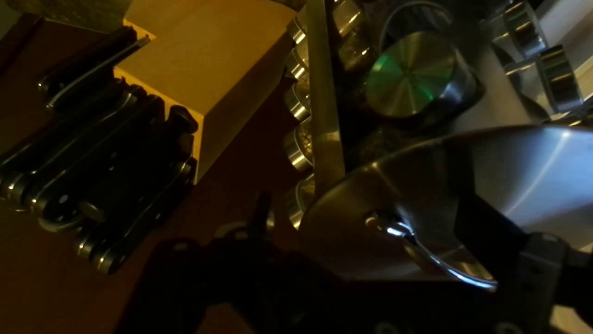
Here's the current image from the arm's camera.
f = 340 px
depth margin the spot at pixel (x=243, y=186) over the spot at pixel (x=374, y=212) = 0.229 m.
depth margin the spot at pixel (x=271, y=182) over the spot at pixel (x=524, y=193) = 0.254 m.
straight-line distance the spot at pixel (x=158, y=109) to the spot at pixel (x=271, y=182) = 0.161 m.
